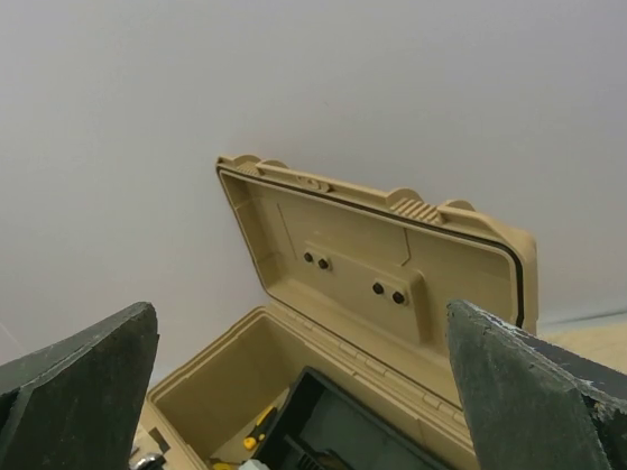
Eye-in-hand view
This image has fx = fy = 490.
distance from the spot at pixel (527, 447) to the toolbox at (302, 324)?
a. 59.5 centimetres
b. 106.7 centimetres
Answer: a. 59.5 centimetres
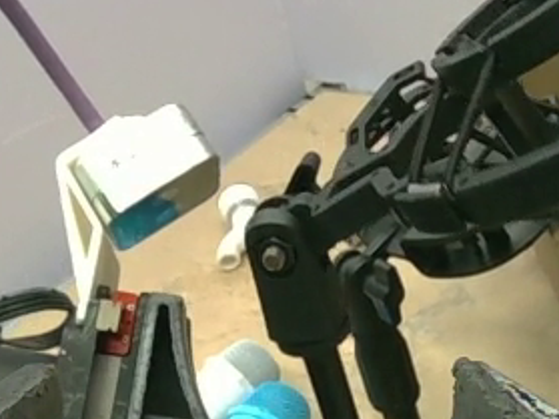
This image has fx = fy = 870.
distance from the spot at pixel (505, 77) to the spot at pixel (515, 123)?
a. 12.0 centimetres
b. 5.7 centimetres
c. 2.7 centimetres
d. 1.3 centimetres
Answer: d. 1.3 centimetres
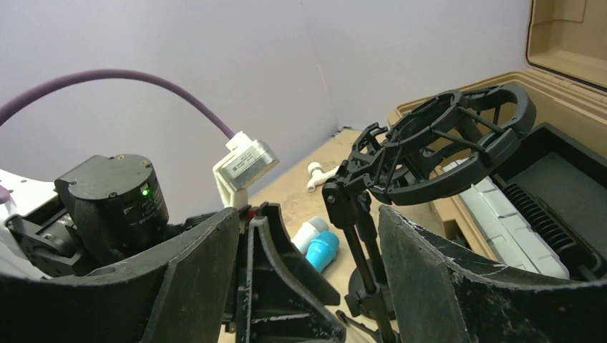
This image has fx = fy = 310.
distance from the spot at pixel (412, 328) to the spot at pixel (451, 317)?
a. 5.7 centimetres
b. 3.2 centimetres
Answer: b. 3.2 centimetres
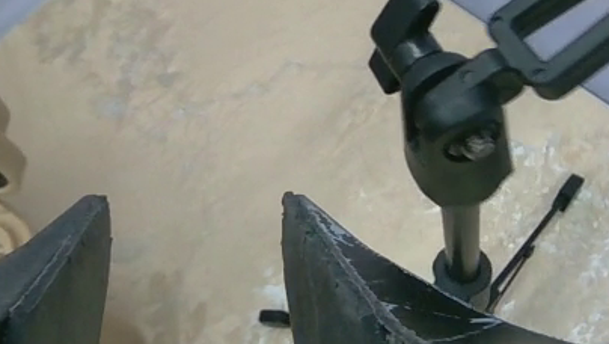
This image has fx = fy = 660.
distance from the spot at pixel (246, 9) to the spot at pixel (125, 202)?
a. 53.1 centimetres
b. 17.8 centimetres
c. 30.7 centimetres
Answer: b. 17.8 centimetres
